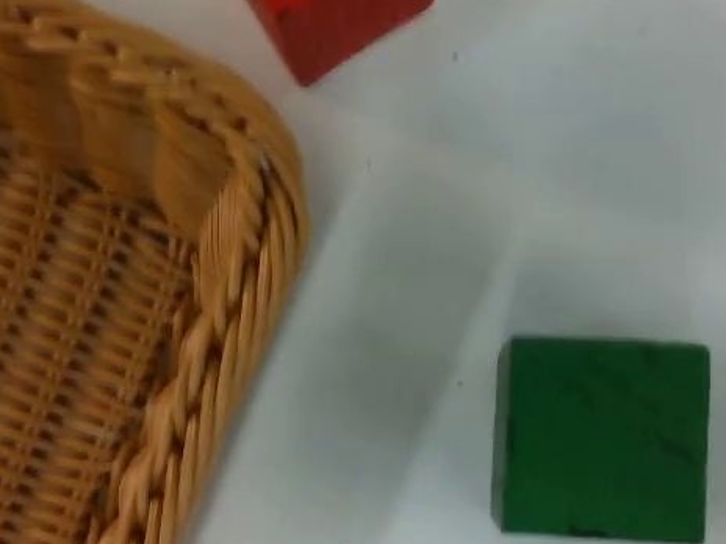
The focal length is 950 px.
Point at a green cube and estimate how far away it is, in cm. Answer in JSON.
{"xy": [600, 438], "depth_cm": 23.4}
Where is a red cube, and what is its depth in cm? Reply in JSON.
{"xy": [334, 3], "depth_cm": 25.5}
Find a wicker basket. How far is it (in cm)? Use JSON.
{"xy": [226, 354], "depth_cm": 22.1}
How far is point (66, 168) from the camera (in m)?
0.278
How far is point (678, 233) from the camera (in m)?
0.286
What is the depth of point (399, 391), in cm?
28.4
